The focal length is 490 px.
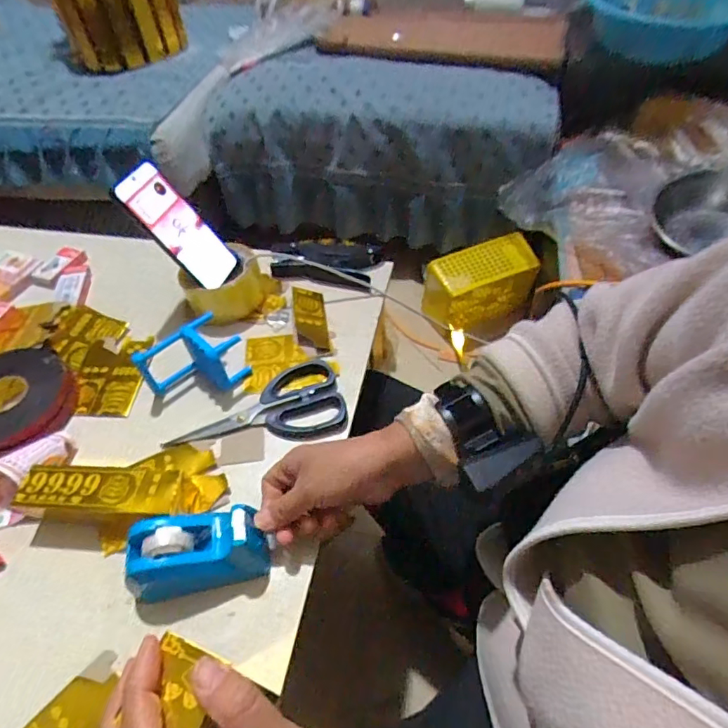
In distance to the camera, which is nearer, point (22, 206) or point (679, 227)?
point (679, 227)

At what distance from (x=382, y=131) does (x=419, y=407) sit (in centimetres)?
93.6

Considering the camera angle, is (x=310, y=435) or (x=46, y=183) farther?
(x=46, y=183)

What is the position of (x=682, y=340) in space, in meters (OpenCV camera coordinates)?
(0.182, -0.013, 0.279)

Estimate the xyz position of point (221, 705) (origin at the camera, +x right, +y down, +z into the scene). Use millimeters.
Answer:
(-69, 164, 235)

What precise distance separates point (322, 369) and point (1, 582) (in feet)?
1.16

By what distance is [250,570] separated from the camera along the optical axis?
417mm

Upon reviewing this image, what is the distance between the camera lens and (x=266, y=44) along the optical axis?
130.1 cm

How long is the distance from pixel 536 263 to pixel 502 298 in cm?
12.0

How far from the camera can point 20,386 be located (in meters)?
0.55

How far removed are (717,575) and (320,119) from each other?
3.981ft

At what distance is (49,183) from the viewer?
3.985ft

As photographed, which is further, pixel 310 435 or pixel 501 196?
pixel 501 196

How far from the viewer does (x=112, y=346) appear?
601mm

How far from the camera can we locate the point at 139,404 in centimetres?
54.5

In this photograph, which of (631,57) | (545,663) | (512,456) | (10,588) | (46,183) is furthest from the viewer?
(46,183)

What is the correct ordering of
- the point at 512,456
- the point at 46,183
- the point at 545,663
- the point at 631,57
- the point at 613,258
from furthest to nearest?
the point at 46,183 > the point at 631,57 > the point at 613,258 > the point at 512,456 > the point at 545,663

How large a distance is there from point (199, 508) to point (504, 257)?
952 millimetres

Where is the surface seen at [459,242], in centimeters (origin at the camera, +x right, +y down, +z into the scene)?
(25.4, -32.2, 129.1)

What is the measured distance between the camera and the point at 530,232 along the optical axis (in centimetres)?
114.2

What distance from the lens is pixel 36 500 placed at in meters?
0.43

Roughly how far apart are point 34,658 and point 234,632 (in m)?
0.16

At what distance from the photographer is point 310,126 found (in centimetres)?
118.7
